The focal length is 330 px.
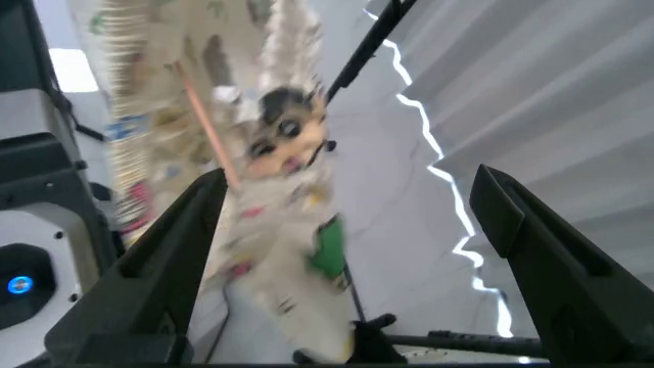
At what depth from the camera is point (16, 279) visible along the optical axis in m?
0.299

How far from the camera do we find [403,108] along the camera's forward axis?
5.289 ft

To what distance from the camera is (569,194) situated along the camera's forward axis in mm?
1047

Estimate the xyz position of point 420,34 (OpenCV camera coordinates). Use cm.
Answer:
(42.3, -66.1, 145.9)

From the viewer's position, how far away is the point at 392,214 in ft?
4.629

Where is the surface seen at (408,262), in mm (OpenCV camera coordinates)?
(343, 324, 1362)

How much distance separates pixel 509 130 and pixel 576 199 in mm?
316

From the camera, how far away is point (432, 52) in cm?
140.5

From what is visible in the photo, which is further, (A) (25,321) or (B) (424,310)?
(B) (424,310)

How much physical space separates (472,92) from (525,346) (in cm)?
98.6

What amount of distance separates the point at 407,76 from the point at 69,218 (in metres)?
1.519

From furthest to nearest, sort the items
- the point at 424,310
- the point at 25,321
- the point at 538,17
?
1. the point at 424,310
2. the point at 538,17
3. the point at 25,321

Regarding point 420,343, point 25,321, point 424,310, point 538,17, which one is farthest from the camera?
point 424,310

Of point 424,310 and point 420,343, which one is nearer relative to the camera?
point 420,343

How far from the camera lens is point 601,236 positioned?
3.245 feet

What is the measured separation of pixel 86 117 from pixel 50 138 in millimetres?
958

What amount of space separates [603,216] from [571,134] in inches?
10.19

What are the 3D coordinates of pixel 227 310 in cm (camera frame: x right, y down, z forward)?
(-25.1, 32.5, 84.5)

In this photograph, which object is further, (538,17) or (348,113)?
(348,113)

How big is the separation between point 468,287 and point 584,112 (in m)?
0.814

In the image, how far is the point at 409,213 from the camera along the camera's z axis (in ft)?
4.712

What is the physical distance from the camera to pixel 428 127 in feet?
5.058

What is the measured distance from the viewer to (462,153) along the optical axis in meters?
1.403
